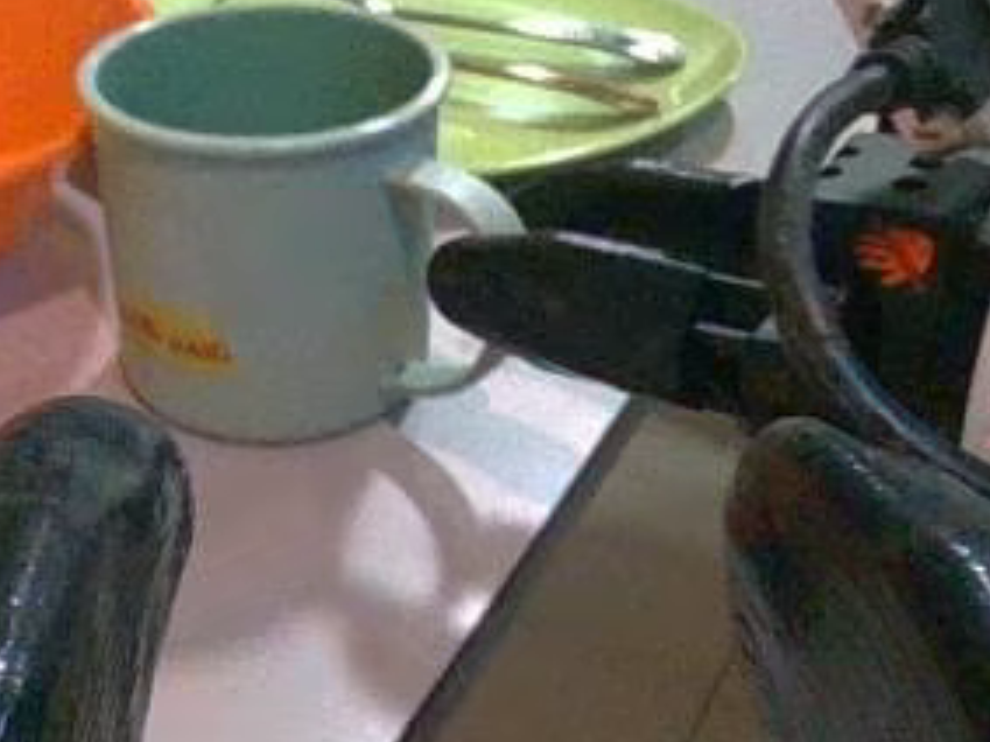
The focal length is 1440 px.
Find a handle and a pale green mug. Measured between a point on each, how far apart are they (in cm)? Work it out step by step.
Handle: at (442, 183), depth ≈ 28.7 cm
Pale green mug: at (271, 180), depth ≈ 28.2 cm
Gap across the image ≈ 3.4 cm
Depth gap = 28.7 − 28.2 = 0.5 cm
Straight-line distance = √(gap across the image² + depth gap²) = √(3.4² + 0.5²) = 3.4 cm
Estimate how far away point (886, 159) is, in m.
0.234
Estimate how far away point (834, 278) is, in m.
0.226
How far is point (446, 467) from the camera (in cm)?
31.0
